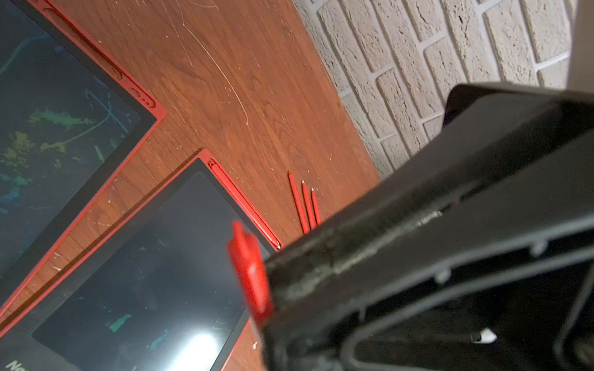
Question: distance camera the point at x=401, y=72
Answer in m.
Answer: Roughly 0.531 meters.

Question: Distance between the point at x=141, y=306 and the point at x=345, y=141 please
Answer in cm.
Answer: Around 40.5 centimeters.

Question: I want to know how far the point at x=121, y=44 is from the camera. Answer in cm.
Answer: I'd say 28.4 centimeters.

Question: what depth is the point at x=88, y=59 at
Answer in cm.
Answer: Approximately 25.8 centimeters.

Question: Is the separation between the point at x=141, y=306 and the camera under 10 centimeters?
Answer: Nope

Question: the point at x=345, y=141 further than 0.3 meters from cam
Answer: Yep

